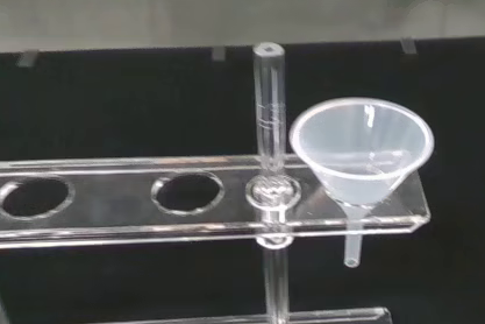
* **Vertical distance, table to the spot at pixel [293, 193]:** 18.5 centimeters
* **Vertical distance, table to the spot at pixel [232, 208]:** 18.3 centimeters
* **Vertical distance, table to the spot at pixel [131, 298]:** 0.0 centimeters
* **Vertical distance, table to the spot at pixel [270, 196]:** 18.6 centimeters
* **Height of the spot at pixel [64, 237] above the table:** 18.1 centimeters
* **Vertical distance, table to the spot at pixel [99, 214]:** 18.5 centimeters
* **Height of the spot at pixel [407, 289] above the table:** 0.0 centimeters
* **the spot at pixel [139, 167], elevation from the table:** 18.4 centimeters
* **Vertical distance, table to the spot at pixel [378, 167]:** 19.3 centimeters
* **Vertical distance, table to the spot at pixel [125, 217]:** 18.4 centimeters
